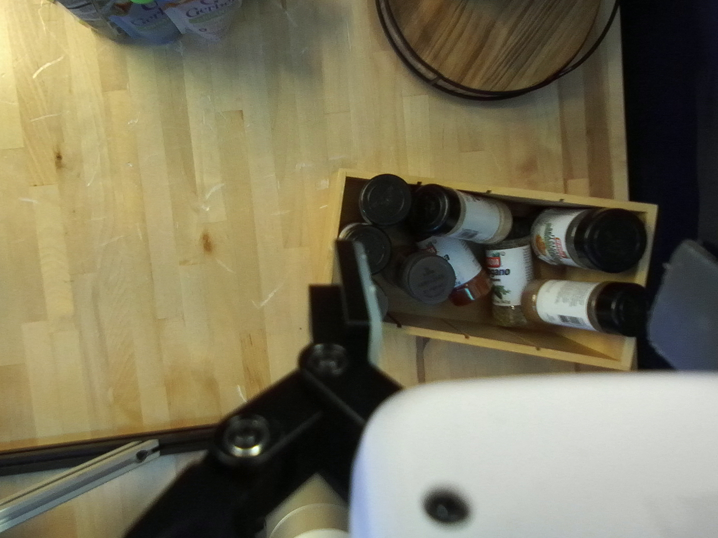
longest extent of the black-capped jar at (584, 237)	100 millimetres
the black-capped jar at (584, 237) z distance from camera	455 millimetres
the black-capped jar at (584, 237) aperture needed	52 millimetres
